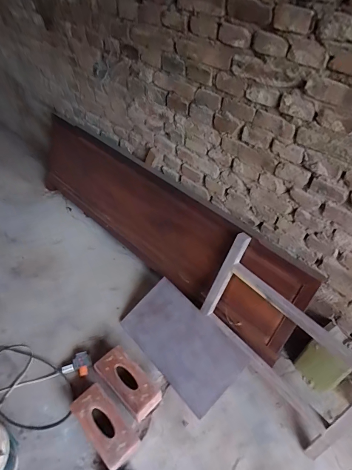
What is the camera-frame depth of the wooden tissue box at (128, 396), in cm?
124.1
